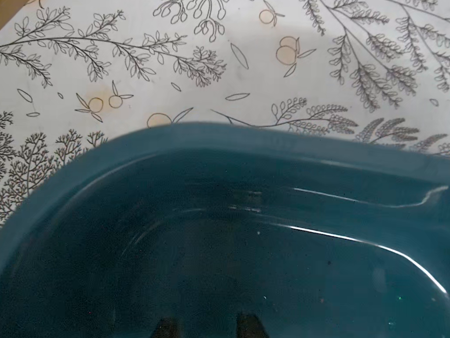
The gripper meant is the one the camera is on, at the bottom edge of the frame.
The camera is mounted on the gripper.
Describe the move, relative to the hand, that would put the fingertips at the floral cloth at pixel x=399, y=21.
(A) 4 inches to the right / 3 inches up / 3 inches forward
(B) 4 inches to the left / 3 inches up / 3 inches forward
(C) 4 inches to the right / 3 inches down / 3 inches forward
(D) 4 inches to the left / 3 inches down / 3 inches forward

(A)

